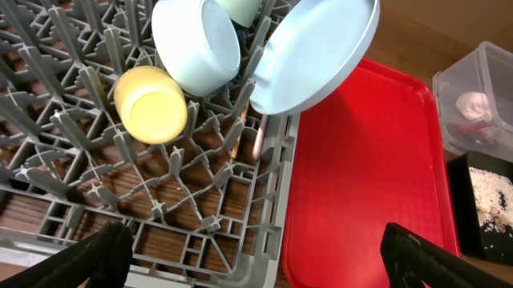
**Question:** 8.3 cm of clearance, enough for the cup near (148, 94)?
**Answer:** Yes.

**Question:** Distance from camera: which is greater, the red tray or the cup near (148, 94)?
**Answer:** red tray

